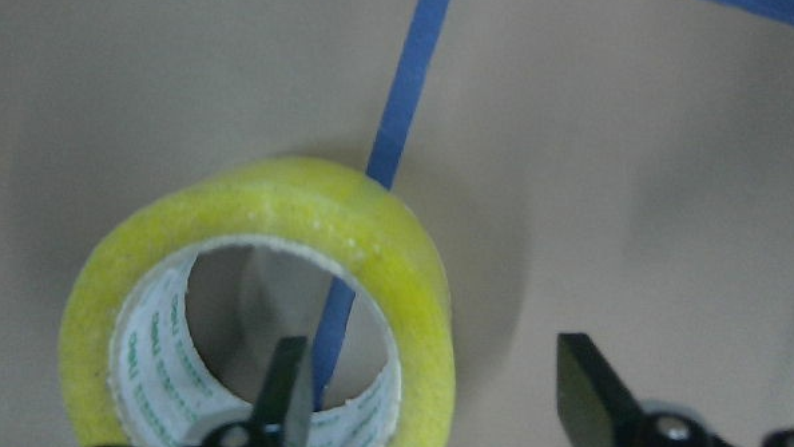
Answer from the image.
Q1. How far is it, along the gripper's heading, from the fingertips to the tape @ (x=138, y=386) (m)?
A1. 0.022 m

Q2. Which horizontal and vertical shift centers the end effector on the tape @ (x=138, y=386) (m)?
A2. 0.086 m left; 0.017 m down

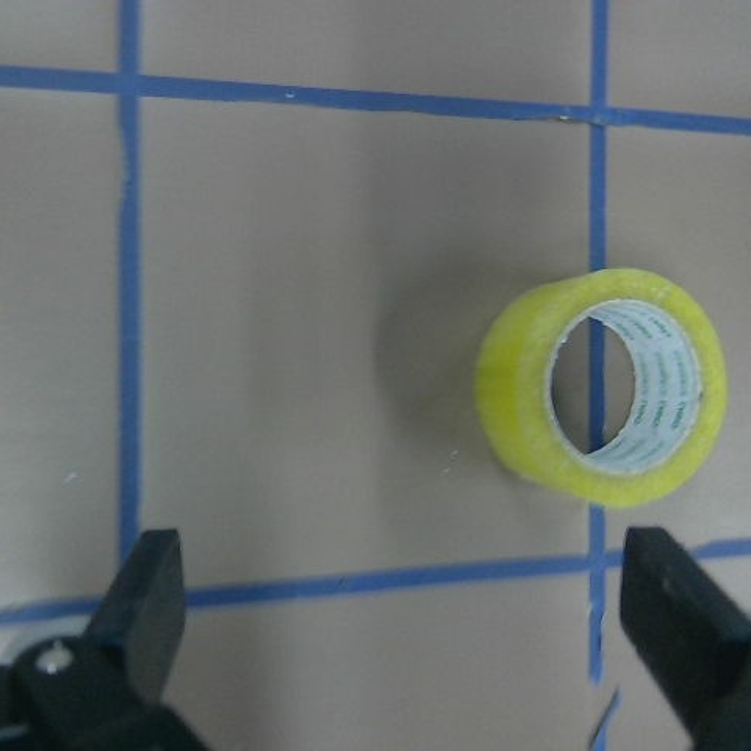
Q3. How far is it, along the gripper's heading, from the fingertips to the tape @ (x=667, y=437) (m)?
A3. 0.204 m

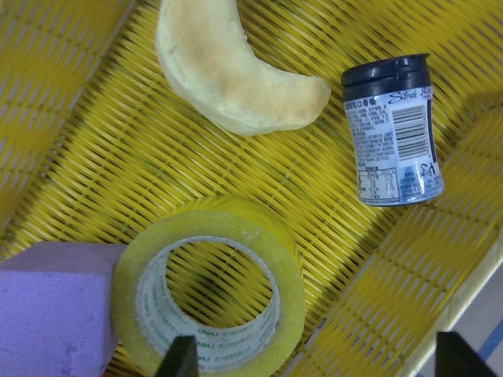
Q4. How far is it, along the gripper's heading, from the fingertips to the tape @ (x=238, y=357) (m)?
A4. 0.075 m

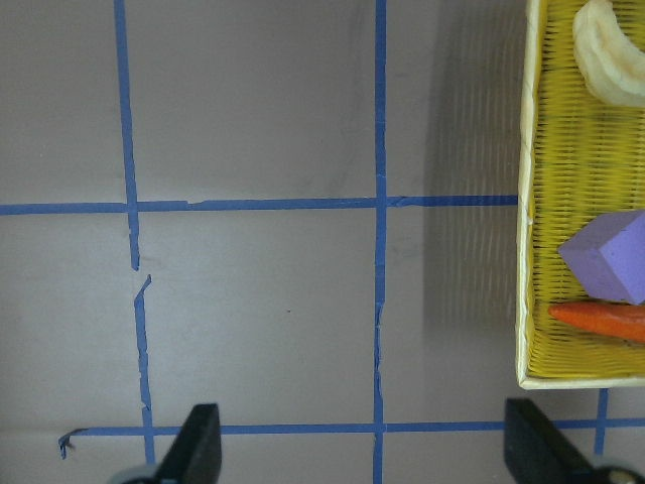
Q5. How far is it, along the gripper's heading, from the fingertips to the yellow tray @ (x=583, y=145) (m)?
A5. 0.299 m

